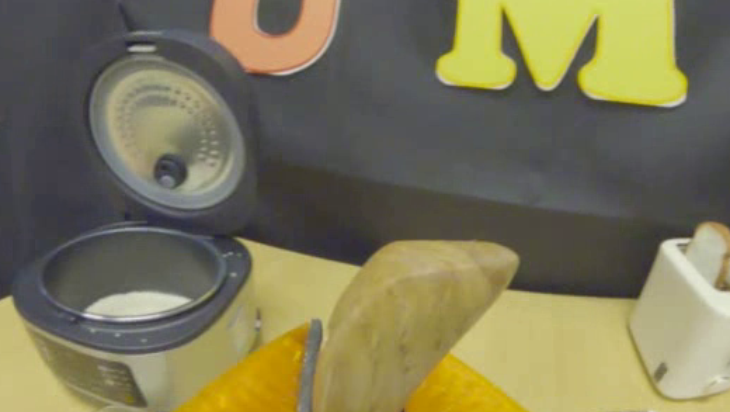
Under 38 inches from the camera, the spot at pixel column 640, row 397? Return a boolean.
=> true
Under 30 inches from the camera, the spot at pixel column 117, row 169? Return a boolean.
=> true
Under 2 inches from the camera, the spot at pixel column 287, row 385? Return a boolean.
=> false
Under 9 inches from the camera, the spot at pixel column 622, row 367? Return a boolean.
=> false
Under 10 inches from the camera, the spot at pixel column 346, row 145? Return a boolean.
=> false
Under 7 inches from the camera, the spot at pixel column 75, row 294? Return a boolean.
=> false
